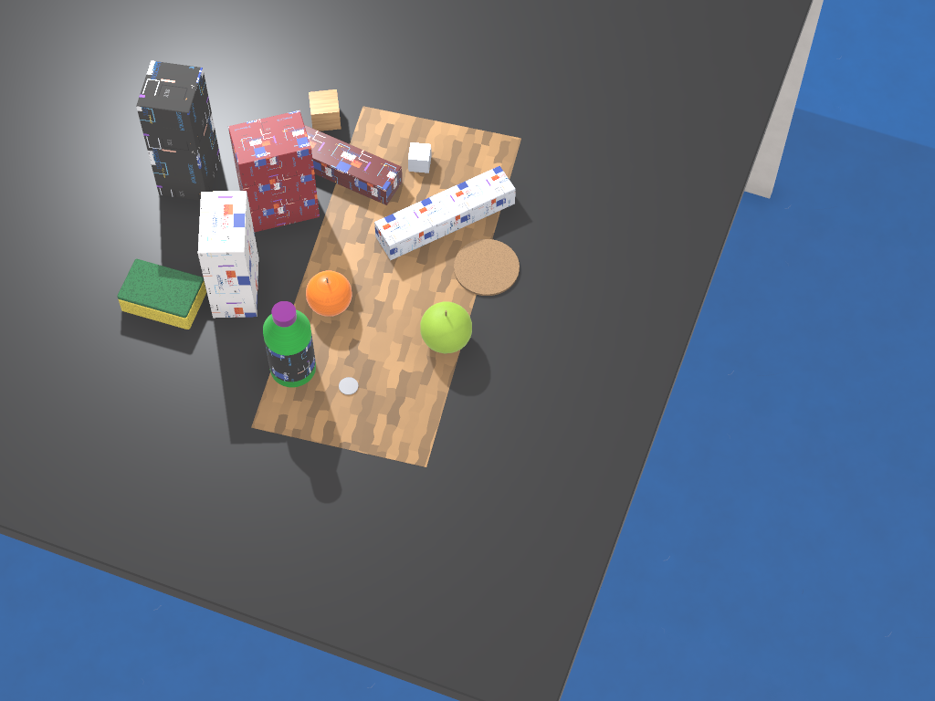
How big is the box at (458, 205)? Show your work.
True size ≈ 19.9 cm
Edges: (379, 242), (510, 182)
Size in the image = √((510 − 379)² + (242 − 182)²) = 144 px
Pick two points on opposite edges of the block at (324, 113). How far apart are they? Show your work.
True size ≈ 5.4 cm
Edges: (322, 90), (326, 129)
Size in the image = √((326 − 322)² + (129 − 90)²) = 39 px
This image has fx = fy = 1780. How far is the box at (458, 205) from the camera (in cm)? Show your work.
Depth = focal length × true size ÷ size in the image = 1780 × 19.9 ÷ 144 = 246.0 cm
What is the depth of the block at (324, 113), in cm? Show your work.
Depth = focal length × true size ÷ size in the image = 1780 × 5.4 ÷ 39 = 246.5 cm
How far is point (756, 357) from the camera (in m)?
3.03
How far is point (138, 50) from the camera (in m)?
2.57
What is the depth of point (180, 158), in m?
2.36
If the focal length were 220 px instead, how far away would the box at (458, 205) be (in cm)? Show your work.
Depth = focal length × true size ÷ size in the image = 220 × 19.9 ÷ 144 = 30.4 cm
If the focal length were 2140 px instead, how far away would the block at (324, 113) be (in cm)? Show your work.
Depth = focal length × true size ÷ size in the image = 2140 × 5.4 ÷ 39 = 296.3 cm
